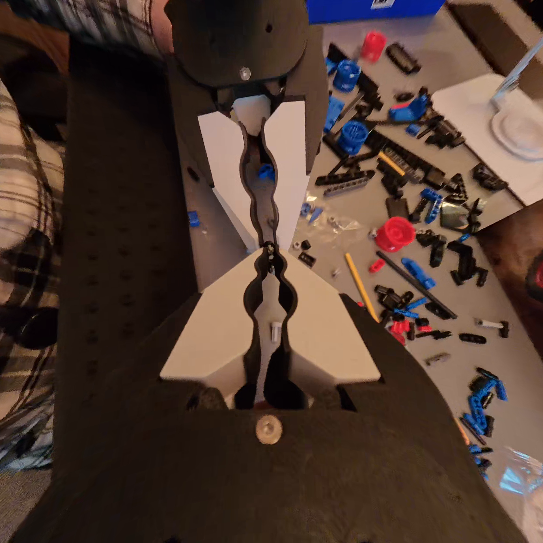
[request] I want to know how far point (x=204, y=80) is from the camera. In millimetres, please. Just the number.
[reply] 127
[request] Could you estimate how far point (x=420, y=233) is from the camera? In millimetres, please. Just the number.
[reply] 244
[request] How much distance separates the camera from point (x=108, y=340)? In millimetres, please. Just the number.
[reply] 164
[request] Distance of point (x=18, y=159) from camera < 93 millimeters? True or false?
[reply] false
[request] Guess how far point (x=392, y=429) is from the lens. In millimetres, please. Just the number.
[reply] 50
